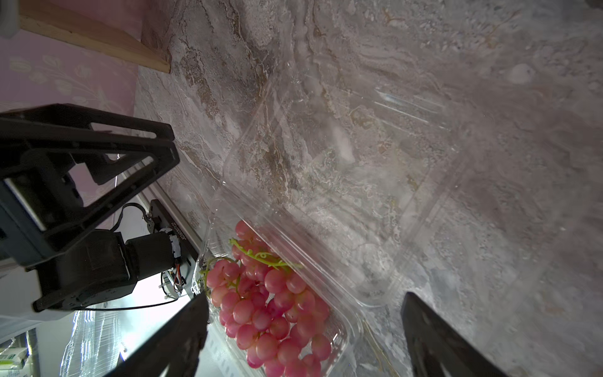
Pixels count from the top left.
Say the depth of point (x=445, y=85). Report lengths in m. From the viewpoint of this photo, point (x=445, y=85) is 0.14m away.
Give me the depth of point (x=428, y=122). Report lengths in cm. The range from the camera to point (x=428, y=122) is 15cm.
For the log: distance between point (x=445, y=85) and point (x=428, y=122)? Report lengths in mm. The distance of point (x=445, y=85) from point (x=428, y=122) is about 24mm.
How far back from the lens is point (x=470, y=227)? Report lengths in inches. From where the picture was taken, point (x=470, y=227) is about 6in away.
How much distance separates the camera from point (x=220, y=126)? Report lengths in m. The distance from the camera to point (x=220, y=126) is 0.28m.
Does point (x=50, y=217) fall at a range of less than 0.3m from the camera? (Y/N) Y
